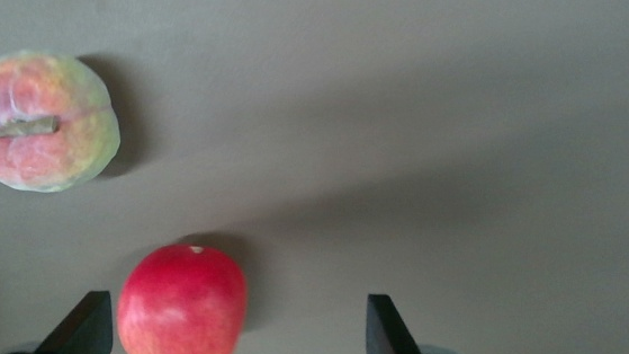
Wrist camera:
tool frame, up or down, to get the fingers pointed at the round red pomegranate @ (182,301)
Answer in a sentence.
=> In the end effector's frame, the vertical direction toward the round red pomegranate @ (182,301) is down.
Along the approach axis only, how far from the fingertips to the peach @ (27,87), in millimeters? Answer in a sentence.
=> Counting only the direction the gripper points, the peach @ (27,87) is ahead of the jaw tips by 61mm.
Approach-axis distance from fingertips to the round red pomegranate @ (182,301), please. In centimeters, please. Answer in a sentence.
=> The axial distance from the jaws to the round red pomegranate @ (182,301) is 6.7cm.
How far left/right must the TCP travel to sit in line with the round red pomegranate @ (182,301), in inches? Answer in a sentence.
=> I need to move sideways to line up with the round red pomegranate @ (182,301), and the move is 1.4in to the left.
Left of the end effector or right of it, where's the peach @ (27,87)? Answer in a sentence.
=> Aligning the TCP with the peach @ (27,87) requires a shift to the left.
